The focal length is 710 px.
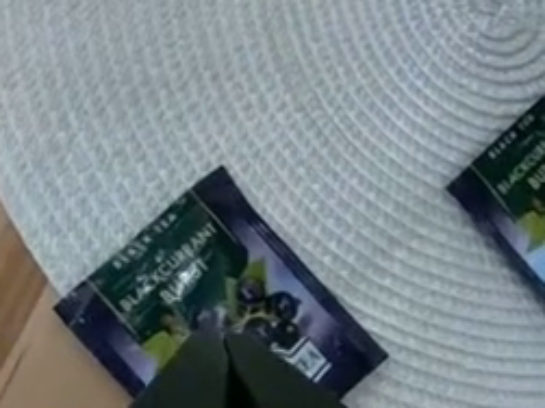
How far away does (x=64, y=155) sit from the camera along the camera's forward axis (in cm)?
20.4

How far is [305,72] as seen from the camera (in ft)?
0.788

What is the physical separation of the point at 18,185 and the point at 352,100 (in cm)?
11.4

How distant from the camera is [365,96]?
0.808ft

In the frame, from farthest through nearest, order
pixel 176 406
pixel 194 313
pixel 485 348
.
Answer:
1. pixel 485 348
2. pixel 194 313
3. pixel 176 406

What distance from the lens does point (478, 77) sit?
26.5 cm

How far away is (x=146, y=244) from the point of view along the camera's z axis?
20.5 cm

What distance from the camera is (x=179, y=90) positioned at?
222mm

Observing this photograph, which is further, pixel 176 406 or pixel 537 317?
pixel 537 317

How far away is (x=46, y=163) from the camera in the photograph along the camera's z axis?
0.660 ft

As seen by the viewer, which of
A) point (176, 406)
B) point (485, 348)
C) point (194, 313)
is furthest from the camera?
point (485, 348)

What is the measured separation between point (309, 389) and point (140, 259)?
0.126m

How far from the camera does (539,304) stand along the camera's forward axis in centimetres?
24.9

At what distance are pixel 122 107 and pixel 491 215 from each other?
0.418 feet

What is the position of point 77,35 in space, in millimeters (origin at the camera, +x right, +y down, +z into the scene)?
(-61, -52, 215)

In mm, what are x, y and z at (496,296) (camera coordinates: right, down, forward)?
(72, 31, 244)

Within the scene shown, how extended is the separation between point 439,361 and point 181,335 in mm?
85

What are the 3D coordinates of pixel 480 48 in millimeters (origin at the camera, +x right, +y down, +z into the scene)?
(73, -55, 269)

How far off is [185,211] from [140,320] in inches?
1.41

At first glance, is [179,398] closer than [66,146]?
Yes

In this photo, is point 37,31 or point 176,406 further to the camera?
point 37,31

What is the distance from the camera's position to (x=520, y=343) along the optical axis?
0.242 m

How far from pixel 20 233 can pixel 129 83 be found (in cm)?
5.8
